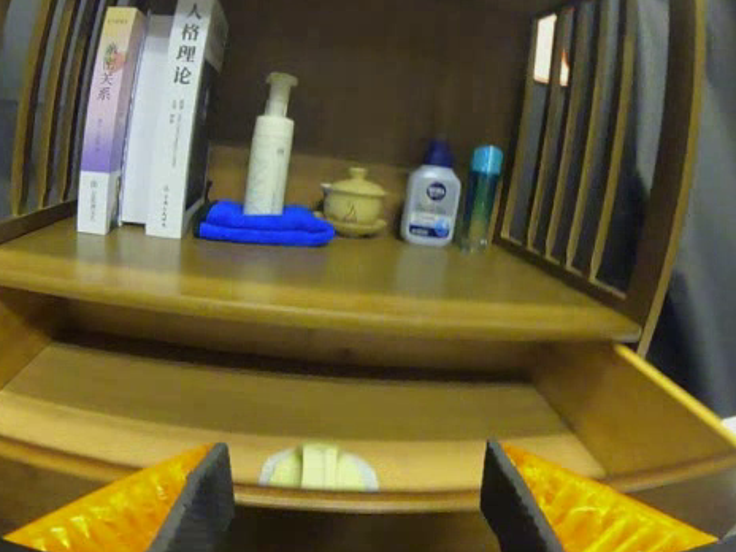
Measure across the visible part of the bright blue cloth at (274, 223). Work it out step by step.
True span ≈ 12.5 cm
Opposite edges: (204, 219), (332, 228)
Apparent span = √((332 − 204)² + (228 − 219)²) = 128 px
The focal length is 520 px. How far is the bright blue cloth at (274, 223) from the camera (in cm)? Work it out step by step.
Distance from the camera = focal length × true span ÷ apparent span = 520 × 12.5 ÷ 128 = 50.8 cm
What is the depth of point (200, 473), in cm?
11.8
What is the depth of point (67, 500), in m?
0.145
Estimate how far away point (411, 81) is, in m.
0.644
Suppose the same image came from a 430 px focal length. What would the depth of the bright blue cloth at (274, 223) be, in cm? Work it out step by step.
Distance from the camera = focal length × true span ÷ apparent span = 430 × 12.5 ÷ 128 = 42.0 cm
